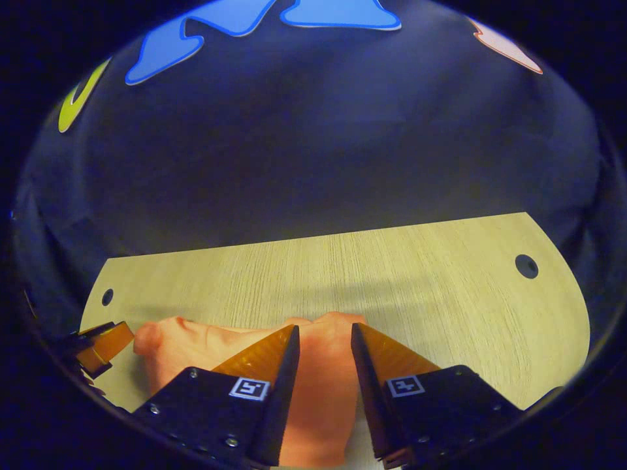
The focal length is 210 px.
Estimate the camera's range to the point at (324, 142). In inches, please.
11.0 in
Which is at a greater distance from the camera, the point at (247, 194) or the point at (250, 160)?
the point at (247, 194)
Would you say the point at (374, 240) lies more than 30 in from where the camera is? Yes or no?
no
